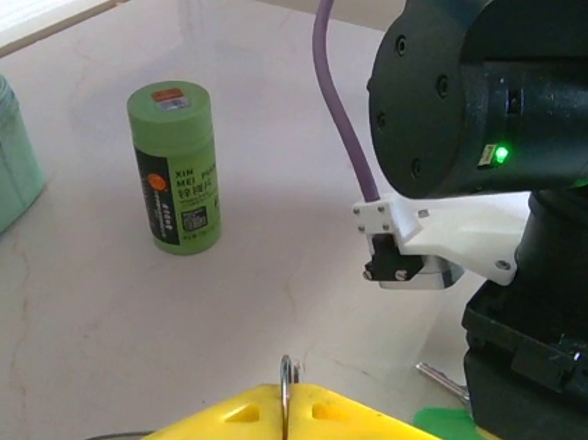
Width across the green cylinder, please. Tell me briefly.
Somewhere near 4.6 centimeters.

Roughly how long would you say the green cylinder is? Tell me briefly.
11.4 centimeters end to end.

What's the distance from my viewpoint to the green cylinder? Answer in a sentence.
The green cylinder sits about 31.6 centimeters away.

